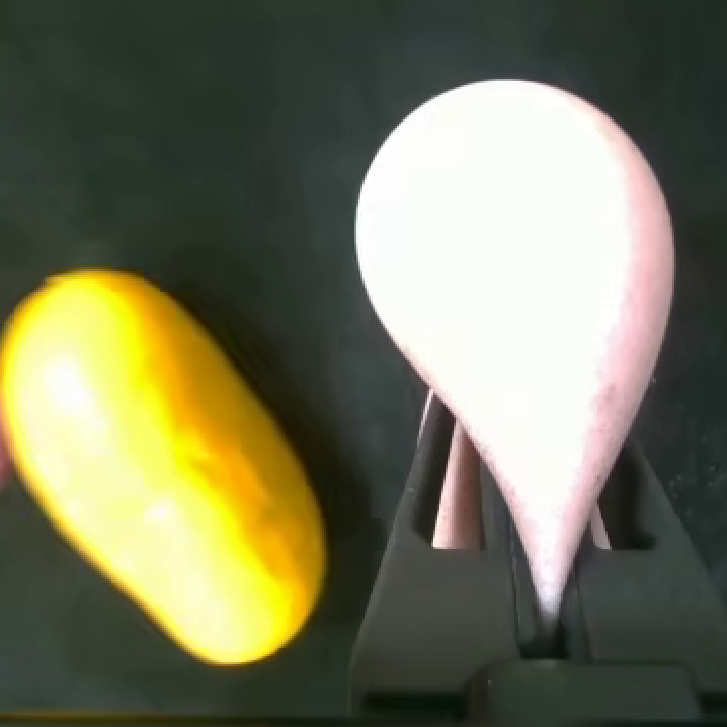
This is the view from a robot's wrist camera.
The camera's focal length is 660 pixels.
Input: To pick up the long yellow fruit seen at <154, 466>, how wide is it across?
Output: The long yellow fruit seen at <154, 466>: about 6 cm.
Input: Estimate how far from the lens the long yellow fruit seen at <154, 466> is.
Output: Roughly 16 cm.
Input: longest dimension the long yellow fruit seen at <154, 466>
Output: Somewhere around 11 cm.
